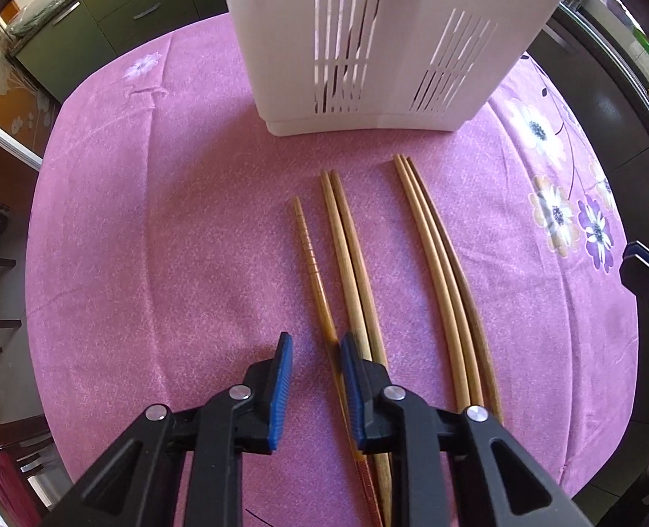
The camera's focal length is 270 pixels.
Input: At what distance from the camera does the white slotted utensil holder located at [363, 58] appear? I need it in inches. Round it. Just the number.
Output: 4
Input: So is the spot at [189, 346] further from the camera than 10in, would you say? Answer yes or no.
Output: no
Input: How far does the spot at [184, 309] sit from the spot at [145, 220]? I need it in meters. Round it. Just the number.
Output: 0.06
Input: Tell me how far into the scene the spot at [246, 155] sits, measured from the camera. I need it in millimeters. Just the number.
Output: 150
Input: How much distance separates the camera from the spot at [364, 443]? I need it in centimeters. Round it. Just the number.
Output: 6
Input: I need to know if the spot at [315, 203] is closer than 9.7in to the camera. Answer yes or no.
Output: yes
